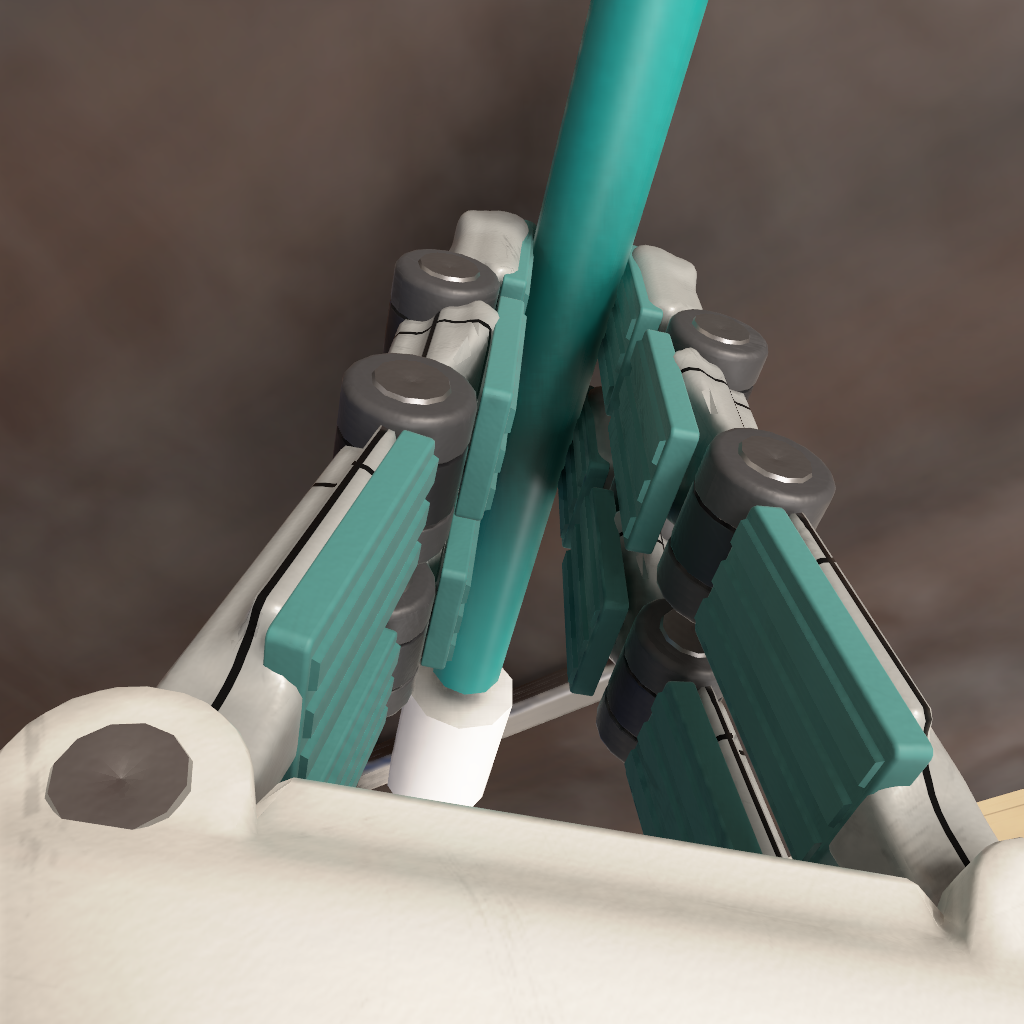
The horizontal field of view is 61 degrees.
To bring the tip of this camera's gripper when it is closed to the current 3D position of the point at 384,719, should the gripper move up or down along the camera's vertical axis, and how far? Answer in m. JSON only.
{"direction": "down", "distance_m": 0.045}

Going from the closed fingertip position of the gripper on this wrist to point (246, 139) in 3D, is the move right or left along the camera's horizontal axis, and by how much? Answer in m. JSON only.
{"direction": "left", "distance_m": 0.057}

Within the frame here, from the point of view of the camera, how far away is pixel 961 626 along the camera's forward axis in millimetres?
237

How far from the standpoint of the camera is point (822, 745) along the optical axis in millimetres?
77

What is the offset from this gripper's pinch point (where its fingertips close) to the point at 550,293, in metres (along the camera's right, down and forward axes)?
(0.000, -0.017, -0.007)

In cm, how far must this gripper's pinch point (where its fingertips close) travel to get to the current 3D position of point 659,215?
5.3

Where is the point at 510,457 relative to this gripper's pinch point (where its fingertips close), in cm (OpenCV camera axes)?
(-0.6, 0.8, 1.2)

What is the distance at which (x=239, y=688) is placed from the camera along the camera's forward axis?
0.07 m

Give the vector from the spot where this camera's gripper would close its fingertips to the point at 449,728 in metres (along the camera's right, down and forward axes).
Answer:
(-0.020, 0.067, 0.050)

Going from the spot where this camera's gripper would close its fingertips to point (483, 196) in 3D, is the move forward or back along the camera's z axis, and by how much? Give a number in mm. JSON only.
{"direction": "forward", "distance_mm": 24}

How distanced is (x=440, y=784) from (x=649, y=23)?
0.541 feet

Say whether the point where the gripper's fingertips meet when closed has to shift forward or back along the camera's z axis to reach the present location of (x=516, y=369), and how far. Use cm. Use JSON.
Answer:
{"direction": "back", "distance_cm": 4.2}

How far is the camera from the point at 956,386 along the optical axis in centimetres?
19.3

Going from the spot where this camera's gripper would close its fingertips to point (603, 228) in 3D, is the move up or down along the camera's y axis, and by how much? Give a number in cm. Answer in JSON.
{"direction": "up", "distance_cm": 2.5}

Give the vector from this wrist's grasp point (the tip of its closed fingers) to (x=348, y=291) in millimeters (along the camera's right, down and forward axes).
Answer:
(-41, -29, 37)

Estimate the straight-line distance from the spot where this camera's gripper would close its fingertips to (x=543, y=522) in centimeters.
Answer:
3.3

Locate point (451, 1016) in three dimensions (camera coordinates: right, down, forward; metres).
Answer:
(-0.003, 0.025, 0.043)

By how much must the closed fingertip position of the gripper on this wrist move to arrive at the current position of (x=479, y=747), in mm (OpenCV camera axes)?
(-13, 73, 57)
